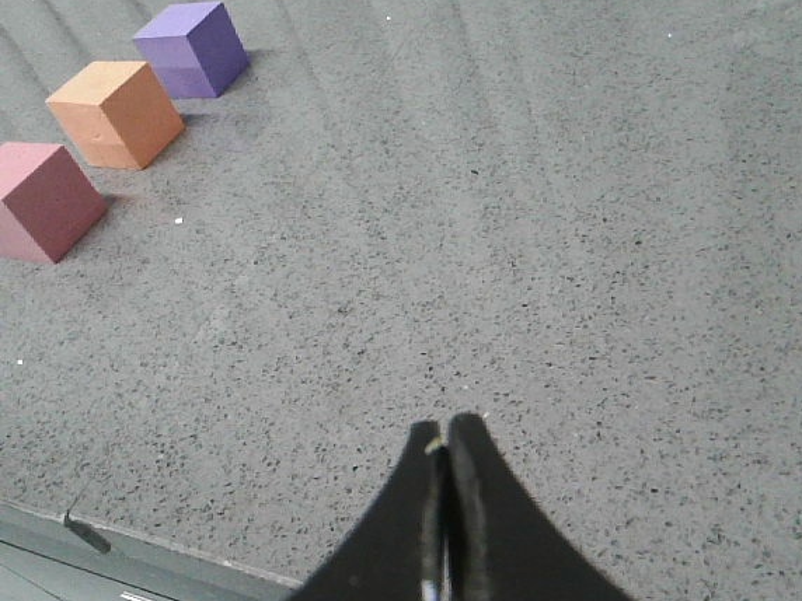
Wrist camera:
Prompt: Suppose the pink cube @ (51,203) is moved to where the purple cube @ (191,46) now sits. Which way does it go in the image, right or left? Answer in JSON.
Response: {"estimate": "right"}

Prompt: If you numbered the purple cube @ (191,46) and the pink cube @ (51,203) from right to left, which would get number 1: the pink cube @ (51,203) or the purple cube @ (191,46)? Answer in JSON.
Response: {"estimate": "the purple cube"}

